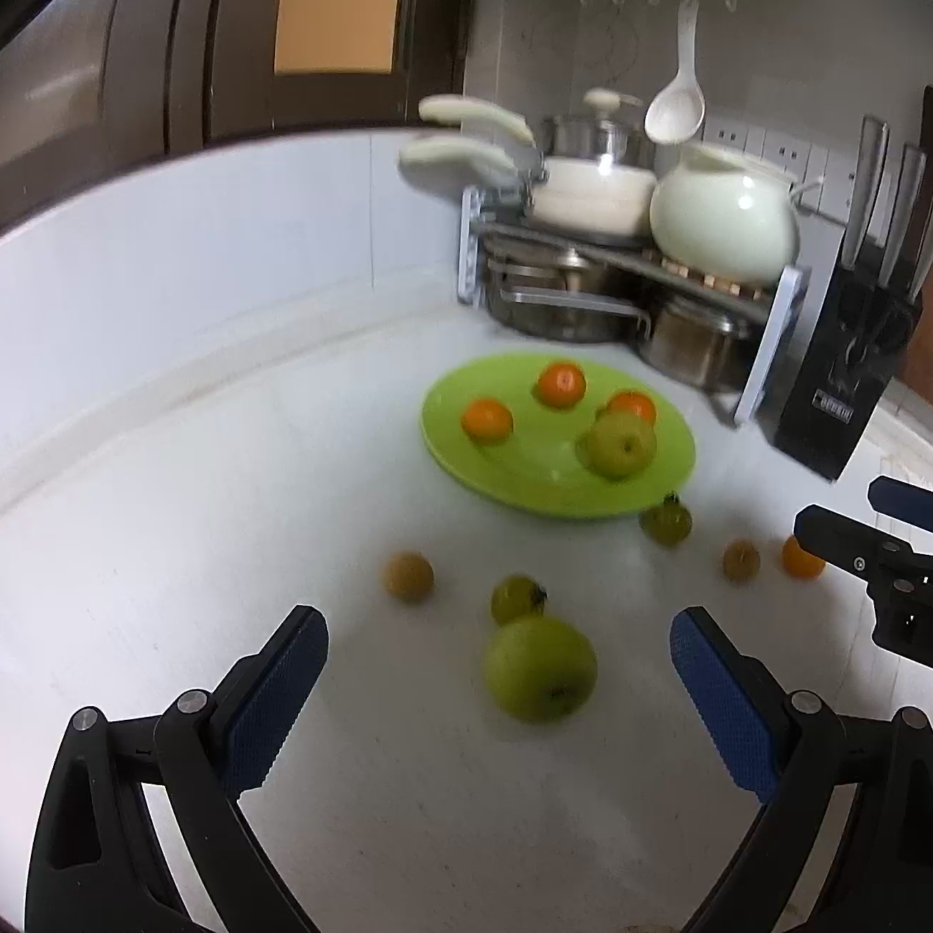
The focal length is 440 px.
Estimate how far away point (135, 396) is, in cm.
32.4
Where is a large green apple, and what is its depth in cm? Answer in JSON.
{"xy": [537, 662], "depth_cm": 17.1}
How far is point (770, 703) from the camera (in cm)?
6.5
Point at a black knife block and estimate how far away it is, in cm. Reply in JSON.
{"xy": [864, 329], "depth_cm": 25.6}
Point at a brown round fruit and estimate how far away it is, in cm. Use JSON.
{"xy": [410, 578], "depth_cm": 22.6}
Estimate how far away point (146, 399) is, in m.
0.335
